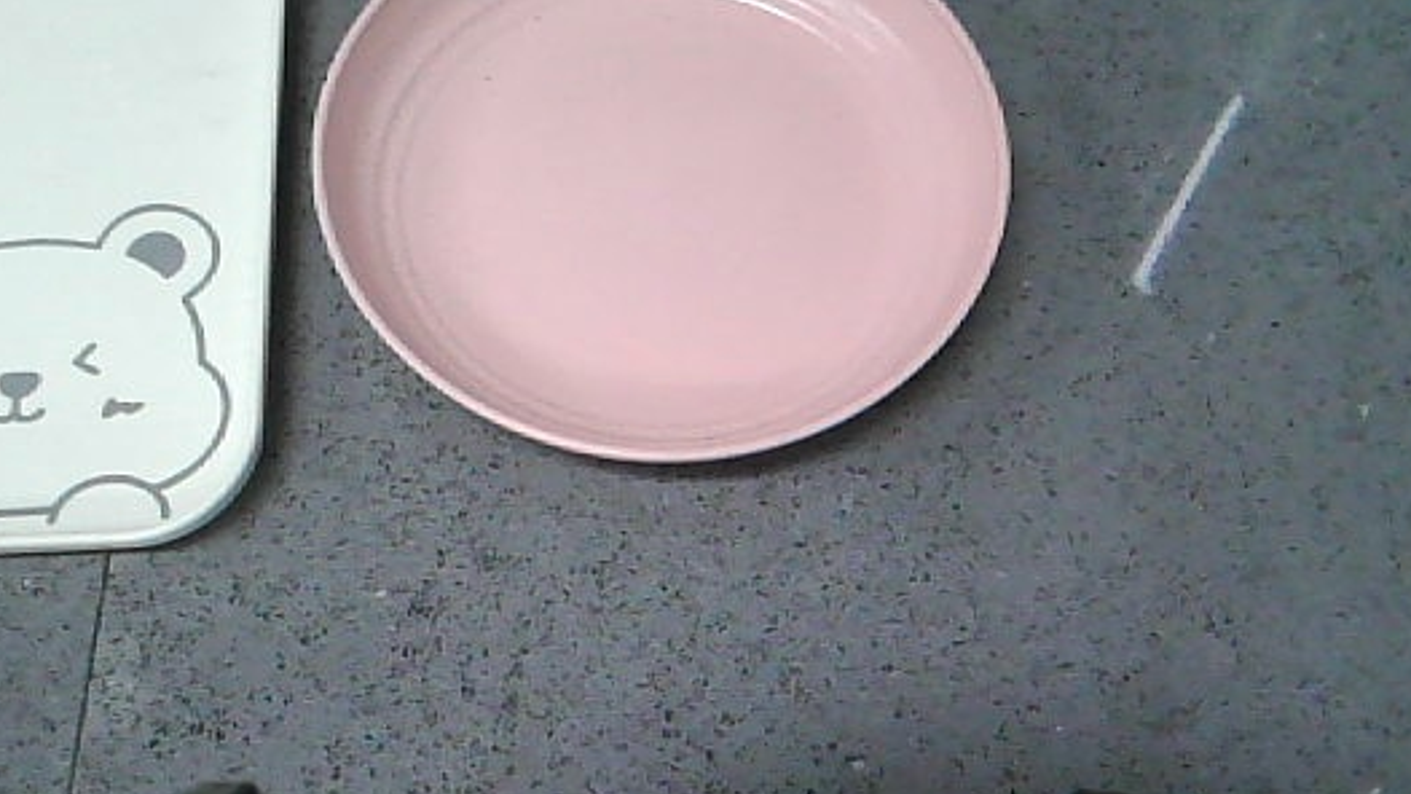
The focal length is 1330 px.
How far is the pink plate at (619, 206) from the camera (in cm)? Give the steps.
Physical size ≈ 19.3 cm
Edge pixels: (320, 206), (1004, 206)
Apparent size = 1004 - 320 = 684 px
Distance from the camera = focal length · physical size / apparent size = 1330 · 19.3 / 684 = 37.5 cm
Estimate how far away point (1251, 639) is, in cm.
36.2
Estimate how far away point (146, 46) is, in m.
0.417
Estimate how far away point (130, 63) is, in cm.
41.5
